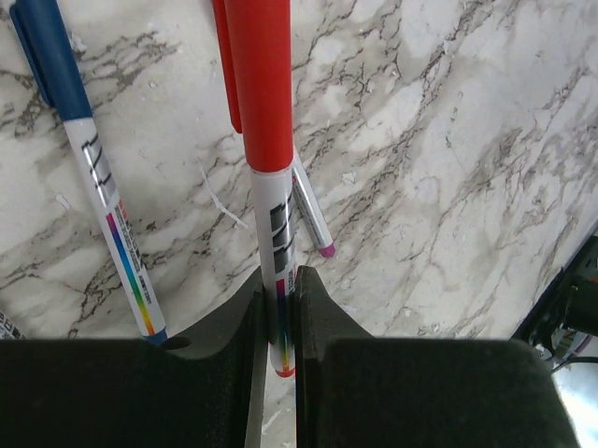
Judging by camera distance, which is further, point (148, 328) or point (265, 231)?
point (148, 328)

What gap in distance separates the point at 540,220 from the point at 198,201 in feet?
1.208

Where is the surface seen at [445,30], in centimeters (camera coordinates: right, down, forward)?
(9.7, -13.5, 24.7)

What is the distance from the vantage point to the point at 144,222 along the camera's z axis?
0.524 feet

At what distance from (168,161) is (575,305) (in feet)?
1.576

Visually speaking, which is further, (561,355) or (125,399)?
(561,355)

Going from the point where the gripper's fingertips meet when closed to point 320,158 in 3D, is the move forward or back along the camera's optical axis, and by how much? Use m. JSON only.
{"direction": "forward", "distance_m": 0.058}

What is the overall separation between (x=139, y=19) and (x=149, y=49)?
0.011m

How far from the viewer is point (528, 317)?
0.412 m

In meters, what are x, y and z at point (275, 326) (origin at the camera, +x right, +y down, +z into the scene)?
(-0.009, 0.032, 0.119)

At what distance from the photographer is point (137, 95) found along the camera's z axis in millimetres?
149

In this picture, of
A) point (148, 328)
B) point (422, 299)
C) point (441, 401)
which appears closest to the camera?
point (441, 401)

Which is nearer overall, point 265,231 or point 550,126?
point 265,231

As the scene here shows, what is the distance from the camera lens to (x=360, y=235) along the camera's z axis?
23.6 cm

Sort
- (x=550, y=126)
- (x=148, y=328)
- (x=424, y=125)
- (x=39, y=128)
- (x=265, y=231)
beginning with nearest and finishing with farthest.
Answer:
1. (x=265, y=231)
2. (x=39, y=128)
3. (x=148, y=328)
4. (x=424, y=125)
5. (x=550, y=126)

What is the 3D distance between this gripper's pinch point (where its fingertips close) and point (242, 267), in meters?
0.049

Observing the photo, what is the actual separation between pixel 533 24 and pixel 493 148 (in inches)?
4.42

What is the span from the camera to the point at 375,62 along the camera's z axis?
21.7 centimetres

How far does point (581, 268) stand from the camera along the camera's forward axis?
1.495ft

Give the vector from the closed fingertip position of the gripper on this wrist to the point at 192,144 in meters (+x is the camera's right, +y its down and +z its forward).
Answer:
(-0.043, -0.057, 0.016)

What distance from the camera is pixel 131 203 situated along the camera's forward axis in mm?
155

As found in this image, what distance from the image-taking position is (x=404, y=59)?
0.755 feet

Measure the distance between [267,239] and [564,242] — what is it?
0.463m

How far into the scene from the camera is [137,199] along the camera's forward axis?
0.513 ft

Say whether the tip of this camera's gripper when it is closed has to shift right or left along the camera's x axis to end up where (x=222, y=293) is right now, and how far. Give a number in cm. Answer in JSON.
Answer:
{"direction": "left", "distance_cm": 3.4}

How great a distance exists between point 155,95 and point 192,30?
1.30 inches

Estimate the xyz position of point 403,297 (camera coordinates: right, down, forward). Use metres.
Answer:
(0.075, 0.051, 0.273)
